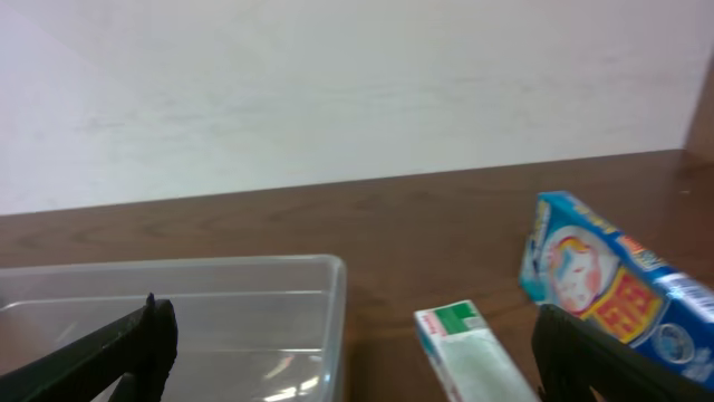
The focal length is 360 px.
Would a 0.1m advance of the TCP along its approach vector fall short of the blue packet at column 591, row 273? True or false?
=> True.
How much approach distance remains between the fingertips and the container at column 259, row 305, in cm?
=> 16.6cm.
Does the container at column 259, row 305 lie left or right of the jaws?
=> Left.
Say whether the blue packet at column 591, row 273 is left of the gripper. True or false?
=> False.
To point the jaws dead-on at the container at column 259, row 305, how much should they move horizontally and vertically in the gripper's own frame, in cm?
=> 8.0cm left, 13.5cm down.
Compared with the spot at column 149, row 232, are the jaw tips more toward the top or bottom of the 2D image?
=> Bottom.
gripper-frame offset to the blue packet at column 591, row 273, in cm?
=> 17.7cm right, 9.0cm down, 15.1cm forward.
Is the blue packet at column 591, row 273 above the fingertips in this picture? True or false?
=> True.
